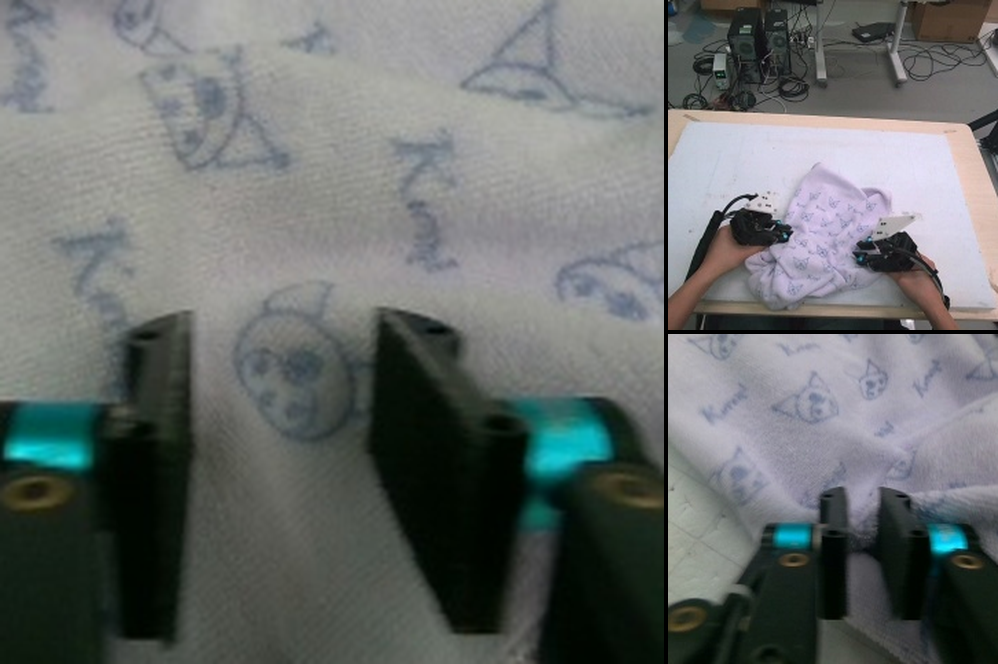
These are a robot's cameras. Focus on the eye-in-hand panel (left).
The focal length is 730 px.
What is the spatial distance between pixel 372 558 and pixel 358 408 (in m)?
0.026

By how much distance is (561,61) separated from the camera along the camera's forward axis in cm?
17.5

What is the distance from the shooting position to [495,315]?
0.141 meters

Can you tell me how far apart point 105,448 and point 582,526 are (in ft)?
0.155

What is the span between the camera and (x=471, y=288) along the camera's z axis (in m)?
0.148

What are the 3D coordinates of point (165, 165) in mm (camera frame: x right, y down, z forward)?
(-35, -35, 150)

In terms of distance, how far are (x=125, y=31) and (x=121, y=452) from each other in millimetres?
123

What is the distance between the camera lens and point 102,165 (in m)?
0.144

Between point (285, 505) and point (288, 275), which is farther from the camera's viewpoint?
point (288, 275)

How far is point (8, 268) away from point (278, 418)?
0.200 ft

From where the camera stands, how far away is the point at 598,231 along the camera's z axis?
0.511ft

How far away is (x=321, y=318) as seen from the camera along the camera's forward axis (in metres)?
0.133

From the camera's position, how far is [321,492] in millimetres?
121

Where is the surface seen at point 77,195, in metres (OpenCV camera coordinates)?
(-0.051, -0.028, 0.140)

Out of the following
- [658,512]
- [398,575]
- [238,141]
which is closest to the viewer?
[658,512]

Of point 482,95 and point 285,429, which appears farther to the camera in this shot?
point 482,95

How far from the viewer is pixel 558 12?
175 millimetres

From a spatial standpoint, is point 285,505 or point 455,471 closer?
point 455,471

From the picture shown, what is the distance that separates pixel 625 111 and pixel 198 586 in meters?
0.138

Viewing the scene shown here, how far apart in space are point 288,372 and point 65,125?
7.3 cm

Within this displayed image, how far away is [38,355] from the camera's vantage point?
12.7 cm

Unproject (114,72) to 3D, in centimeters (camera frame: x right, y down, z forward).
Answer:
(-4.9, -5.9, 16.0)

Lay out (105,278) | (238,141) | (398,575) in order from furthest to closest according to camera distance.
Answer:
(238,141) → (105,278) → (398,575)
